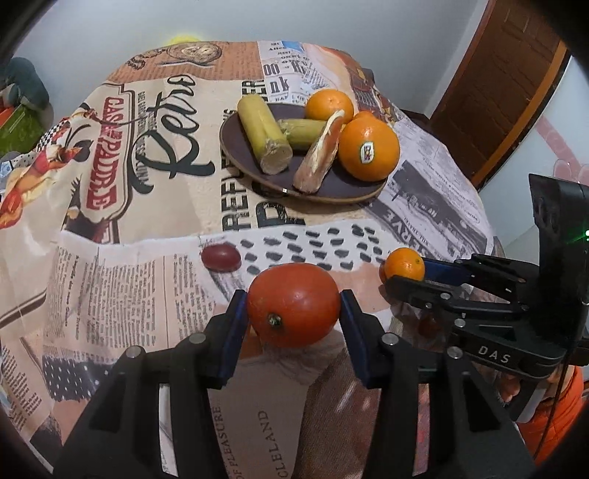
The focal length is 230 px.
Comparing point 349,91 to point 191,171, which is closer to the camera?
point 191,171

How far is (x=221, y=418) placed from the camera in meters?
0.10

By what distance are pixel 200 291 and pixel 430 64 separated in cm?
218.2

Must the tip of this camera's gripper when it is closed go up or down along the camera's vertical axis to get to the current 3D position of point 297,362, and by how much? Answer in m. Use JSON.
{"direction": "down", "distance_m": 0.045}

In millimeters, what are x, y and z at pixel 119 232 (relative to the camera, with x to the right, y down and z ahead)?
(-155, -4, 156)

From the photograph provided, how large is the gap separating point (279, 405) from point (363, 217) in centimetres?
17.1

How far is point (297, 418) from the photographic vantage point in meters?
0.10

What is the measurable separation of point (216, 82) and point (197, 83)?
0.04m

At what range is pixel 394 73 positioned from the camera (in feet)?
4.23

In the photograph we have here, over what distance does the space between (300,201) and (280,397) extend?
0.527ft

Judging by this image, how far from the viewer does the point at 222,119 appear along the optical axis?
0.26 m

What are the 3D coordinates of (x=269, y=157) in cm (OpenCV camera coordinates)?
(-2.2, -6.9, 18.7)

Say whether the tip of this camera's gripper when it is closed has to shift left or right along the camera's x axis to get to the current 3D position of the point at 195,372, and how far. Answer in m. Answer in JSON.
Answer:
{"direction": "left", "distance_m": 0.031}

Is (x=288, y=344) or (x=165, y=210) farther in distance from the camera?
(x=165, y=210)

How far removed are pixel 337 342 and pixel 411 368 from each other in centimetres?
8.8

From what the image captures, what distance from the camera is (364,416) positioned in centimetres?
10.8

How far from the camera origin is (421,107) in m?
1.68

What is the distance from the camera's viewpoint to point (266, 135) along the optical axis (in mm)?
187

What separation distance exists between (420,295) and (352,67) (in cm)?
56.1

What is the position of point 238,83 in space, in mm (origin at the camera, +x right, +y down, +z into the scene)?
(-101, -274, 328)

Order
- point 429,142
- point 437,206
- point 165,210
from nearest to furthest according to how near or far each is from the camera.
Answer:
point 165,210, point 437,206, point 429,142

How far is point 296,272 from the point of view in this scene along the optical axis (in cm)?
11.0

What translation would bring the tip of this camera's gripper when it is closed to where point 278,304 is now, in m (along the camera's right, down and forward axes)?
(-0.007, -0.005, -0.031)

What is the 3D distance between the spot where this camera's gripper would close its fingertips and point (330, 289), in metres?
0.03

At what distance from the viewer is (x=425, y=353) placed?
65 mm

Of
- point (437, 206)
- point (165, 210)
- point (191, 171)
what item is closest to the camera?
point (165, 210)

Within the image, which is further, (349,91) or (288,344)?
(349,91)
